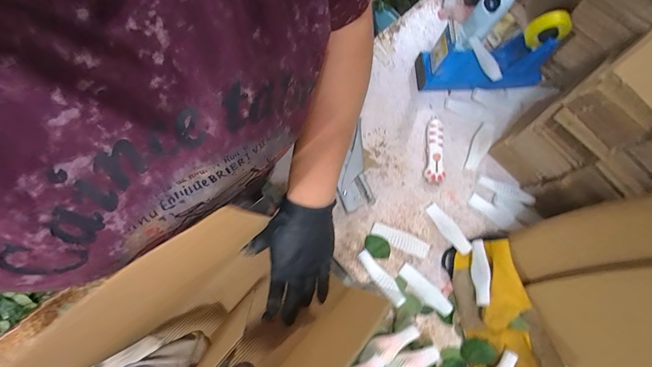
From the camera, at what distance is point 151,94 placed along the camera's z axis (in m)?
0.174

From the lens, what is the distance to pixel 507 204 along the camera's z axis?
19.90 inches

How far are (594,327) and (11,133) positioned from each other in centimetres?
62.4

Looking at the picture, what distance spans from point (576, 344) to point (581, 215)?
21.4cm

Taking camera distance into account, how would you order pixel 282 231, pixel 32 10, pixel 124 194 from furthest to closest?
1. pixel 282 231
2. pixel 124 194
3. pixel 32 10

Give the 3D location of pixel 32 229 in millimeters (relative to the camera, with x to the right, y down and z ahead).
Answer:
(-150, 24, 159)

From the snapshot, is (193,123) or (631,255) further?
(631,255)

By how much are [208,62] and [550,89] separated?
63.6 cm

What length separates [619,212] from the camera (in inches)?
13.45

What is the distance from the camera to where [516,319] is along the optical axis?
0.438m

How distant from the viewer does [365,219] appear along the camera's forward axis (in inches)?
19.44

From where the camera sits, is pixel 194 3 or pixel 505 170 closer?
pixel 194 3

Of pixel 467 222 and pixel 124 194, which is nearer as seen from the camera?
pixel 124 194

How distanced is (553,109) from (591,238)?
6.86 inches

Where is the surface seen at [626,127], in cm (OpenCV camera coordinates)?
(35.4, -6.6, 36.7)

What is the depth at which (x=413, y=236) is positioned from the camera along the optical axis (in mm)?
484

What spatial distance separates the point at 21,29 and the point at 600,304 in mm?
600

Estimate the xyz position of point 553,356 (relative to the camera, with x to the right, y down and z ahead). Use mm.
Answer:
(308, 234, 422)

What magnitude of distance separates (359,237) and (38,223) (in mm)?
389

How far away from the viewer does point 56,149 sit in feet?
0.521

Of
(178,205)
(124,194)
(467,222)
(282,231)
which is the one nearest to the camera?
(124,194)

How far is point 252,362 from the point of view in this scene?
14.90 inches

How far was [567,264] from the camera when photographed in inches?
16.21
